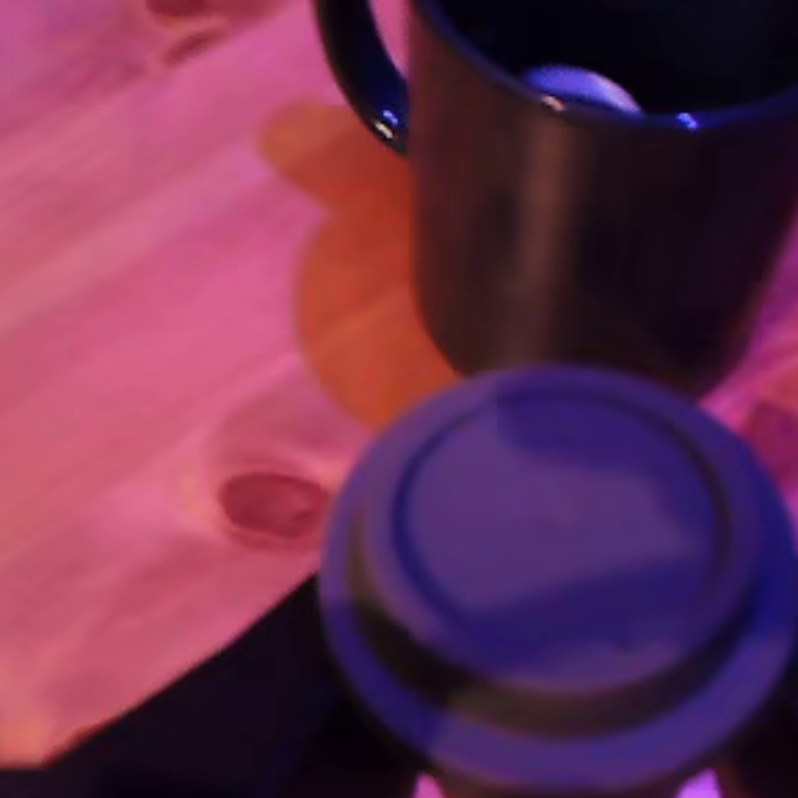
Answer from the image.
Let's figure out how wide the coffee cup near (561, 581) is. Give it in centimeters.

3.3

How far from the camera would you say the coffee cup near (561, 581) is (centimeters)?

8.7

